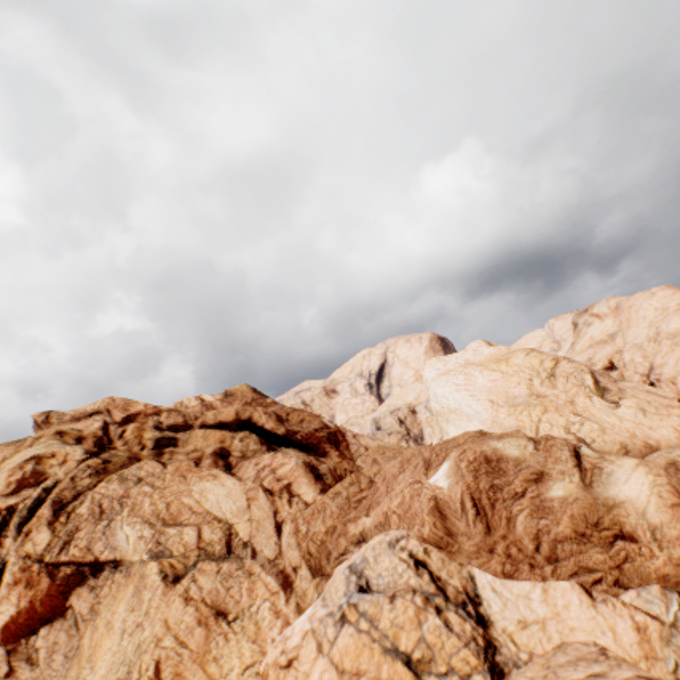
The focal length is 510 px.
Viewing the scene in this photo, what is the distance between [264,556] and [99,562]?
9288 mm

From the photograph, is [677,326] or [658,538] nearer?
[658,538]

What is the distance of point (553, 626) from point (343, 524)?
13.0 metres

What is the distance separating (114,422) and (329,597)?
23.2 meters

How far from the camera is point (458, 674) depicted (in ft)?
69.6

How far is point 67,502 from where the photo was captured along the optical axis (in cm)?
3291

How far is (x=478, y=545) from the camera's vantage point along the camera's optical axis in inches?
1006

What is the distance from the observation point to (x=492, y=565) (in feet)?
82.6

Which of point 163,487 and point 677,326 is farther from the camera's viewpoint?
point 677,326

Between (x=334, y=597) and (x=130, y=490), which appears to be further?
(x=130, y=490)

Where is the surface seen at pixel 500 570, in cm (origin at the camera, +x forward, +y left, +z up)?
(2509, -842, -1214)

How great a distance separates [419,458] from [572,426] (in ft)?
37.9

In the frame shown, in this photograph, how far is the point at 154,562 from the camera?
1188 inches

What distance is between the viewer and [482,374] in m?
39.4

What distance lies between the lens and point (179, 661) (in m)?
26.2

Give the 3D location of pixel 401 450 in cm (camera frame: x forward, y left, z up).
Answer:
(3794, -482, -861)

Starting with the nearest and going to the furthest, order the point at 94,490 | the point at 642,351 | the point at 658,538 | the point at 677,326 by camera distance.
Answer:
1. the point at 658,538
2. the point at 94,490
3. the point at 677,326
4. the point at 642,351

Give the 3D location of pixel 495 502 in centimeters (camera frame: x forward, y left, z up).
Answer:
(2619, -845, -885)

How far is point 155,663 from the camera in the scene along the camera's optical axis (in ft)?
84.8

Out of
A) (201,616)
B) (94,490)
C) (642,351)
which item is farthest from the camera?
(642,351)

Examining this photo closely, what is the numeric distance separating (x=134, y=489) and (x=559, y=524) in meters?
26.0

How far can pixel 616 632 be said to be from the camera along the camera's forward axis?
845 inches

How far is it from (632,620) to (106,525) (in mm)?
29586
